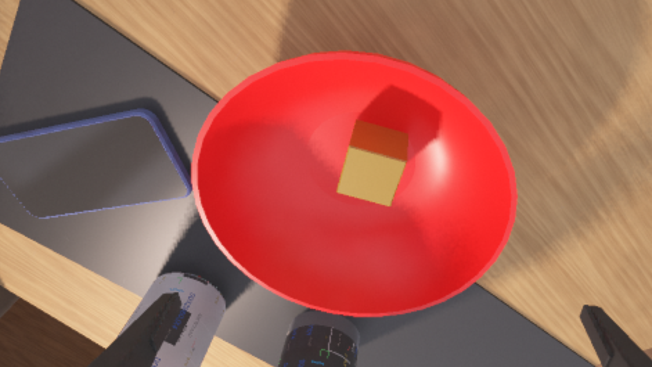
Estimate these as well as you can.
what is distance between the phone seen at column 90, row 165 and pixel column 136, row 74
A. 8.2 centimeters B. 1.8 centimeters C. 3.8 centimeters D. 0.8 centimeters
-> A
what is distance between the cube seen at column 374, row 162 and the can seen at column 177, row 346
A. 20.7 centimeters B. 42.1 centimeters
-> A
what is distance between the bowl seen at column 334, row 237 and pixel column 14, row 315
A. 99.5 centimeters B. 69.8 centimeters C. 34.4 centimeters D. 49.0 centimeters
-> B
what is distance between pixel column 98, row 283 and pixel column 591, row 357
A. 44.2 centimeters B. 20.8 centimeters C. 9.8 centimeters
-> A
